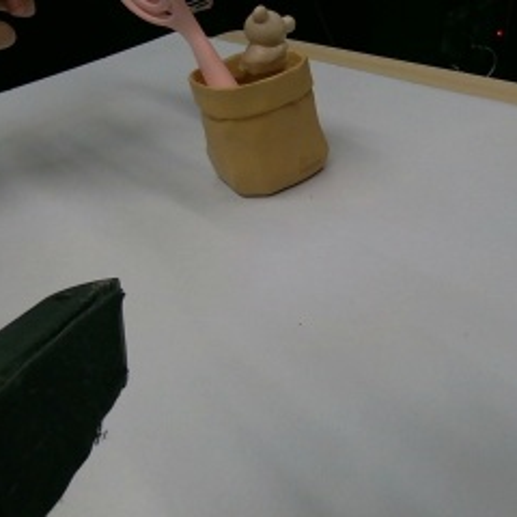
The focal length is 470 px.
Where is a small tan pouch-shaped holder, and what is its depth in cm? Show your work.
Position in the image: (259, 117)
Edges: (251, 83), (276, 190)
Size in pixels = sqrt((276 - 251)^2 + (190 - 83)^2) = 110 px
Physical size: about 7.1 cm
Distance = focal length * physical size / size in pixels = 470 * 7.1 / 110 = 30.3 cm
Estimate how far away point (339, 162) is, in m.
0.345
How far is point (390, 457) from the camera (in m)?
0.176
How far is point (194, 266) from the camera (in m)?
0.274
